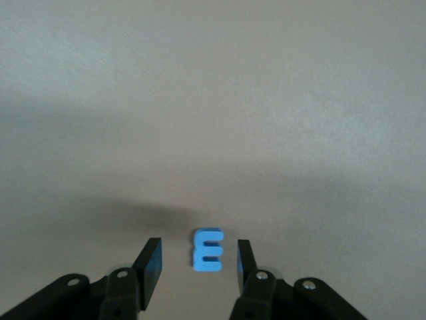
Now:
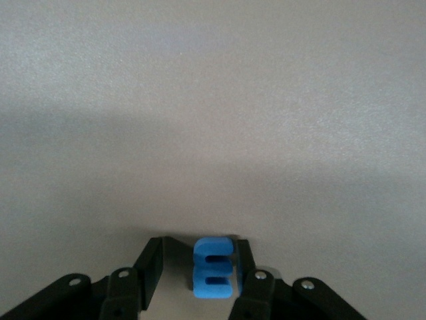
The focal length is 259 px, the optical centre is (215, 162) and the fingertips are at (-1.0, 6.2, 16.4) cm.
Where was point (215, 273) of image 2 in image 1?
[210, 253]
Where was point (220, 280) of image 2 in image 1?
[213, 258]
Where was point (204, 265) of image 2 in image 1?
[202, 248]
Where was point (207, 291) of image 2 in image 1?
[204, 266]
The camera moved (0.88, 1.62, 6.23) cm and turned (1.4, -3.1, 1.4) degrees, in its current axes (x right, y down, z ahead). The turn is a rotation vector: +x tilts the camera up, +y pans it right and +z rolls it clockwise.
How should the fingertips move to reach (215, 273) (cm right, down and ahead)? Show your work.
Same point in image 1: (210, 253)
Lens distortion: small
With the camera's turn undone = (210, 253) rotated by (-1.4, 3.1, -1.4) degrees = (226, 260)
Shift in y = 260 - 273 = -13 px
Pixels from centre = 260 - 162 = 98 px
Depth = (focal length * move down - pixels from centre * move ahead) / shift = (259 * 1.62 - 98 * 6.23) / (-13) = (419.58 - 610.54) / (-13) = -190.96 / (-13) = 14.7 cm
Right of the camera = (x - centre x) * depth / focal length = (215 - 215) * 14.7 / 259 = 0.0 cm
Down from the camera = (y - centre y) * depth / focal length = (273 - 162) * 14.7 / 259 = 6.3 cm
Offset = (right, down, depth) - fingertips = (0.0, 6.3, 14.7) - (-1.0, 6.2, 16.4) = (1.0, 0.1, -1.7) cm
Would the fingertips close on that exact spot? yes
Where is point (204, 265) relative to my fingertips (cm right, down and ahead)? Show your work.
Same point in image 1: (202, 248)
Lens distortion: small
With the camera's turn undone = (202, 248) rotated by (-1.4, 3.1, -1.4) degrees = (218, 255)
Shift in x = 218 - 204 = 14 px
Pixels from centre = 218 - 215 = 3 px
Depth = (focal length * move right - pixels from centre * move ahead) / shift = (259 * 0.88 - 3 * 6.23) / 14 = (227.92 - 18.69) / 14 = 209.23 / 14 = 14.9 cm
Right of the camera = (x - centre x) * depth / focal length = (204 - 215) * 14.9 / 259 = -0.6 cm
Down from the camera = (y - centre y) * depth / focal length = (265 - 162) * 14.9 / 259 = 5.9 cm
Offset = (right, down, depth) - fingertips = (-0.6, 5.9, 14.9) - (-1.0, 6.2, 16.4) = (0.4, -0.3, -1.5) cm
Would the fingertips close on that exact spot? yes
